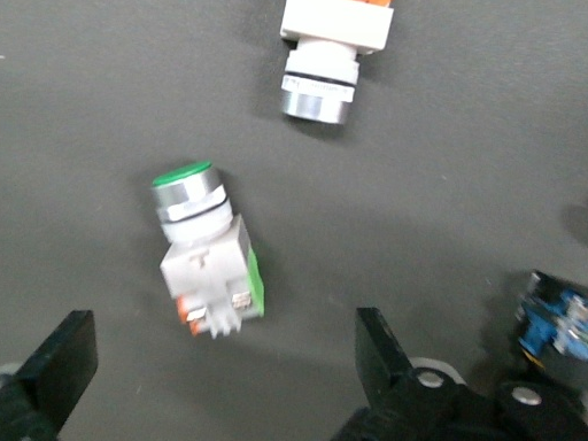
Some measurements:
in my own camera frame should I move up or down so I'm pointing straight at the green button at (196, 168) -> Up.
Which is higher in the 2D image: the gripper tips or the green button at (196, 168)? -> The green button at (196, 168).
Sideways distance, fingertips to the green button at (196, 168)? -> Left by 1.2 centimetres.
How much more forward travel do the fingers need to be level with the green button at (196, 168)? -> 1.1 centimetres.
